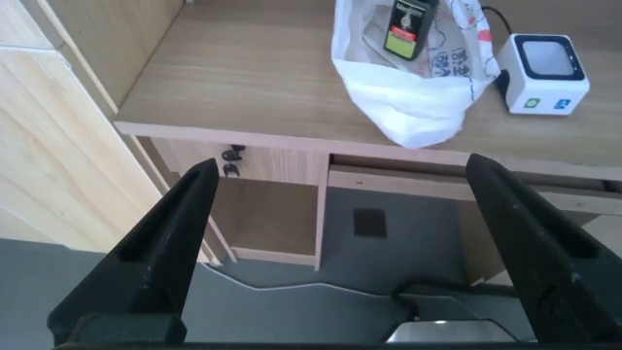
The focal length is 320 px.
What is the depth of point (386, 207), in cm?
118.3
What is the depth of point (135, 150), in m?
0.525
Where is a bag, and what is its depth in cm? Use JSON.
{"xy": [413, 95], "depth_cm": 40.1}
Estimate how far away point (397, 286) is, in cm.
102.0
